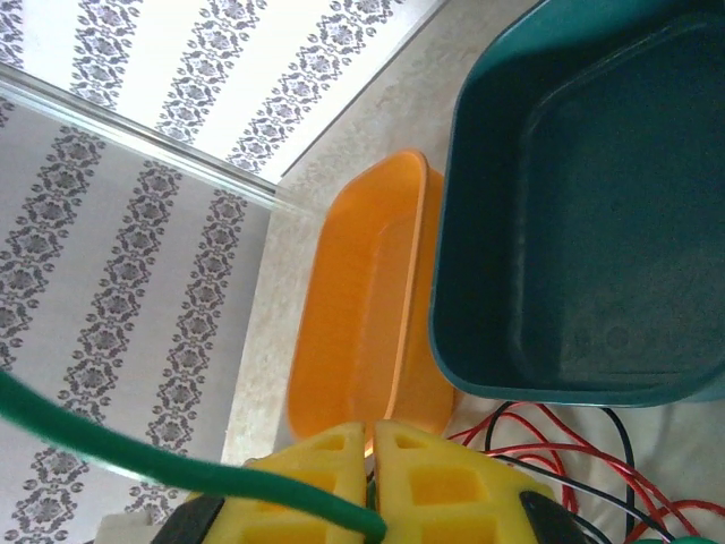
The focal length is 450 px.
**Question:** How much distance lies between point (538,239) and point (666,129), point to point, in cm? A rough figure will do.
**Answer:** about 9 cm

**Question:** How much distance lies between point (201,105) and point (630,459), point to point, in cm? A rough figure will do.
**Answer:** about 76 cm

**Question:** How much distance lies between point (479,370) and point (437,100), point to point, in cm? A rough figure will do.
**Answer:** about 32 cm

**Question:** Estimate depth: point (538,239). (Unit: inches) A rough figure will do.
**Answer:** about 12 in

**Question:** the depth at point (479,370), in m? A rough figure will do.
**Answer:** about 0.26 m

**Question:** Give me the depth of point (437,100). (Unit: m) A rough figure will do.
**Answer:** about 0.47 m

